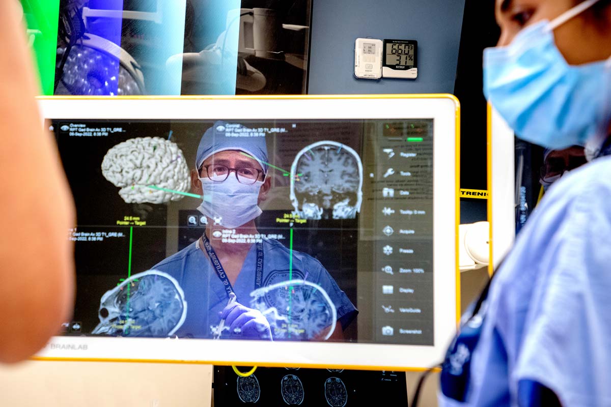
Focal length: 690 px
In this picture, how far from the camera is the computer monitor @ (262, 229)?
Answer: The computer monitor @ (262, 229) sits about 102.9 centimetres away.
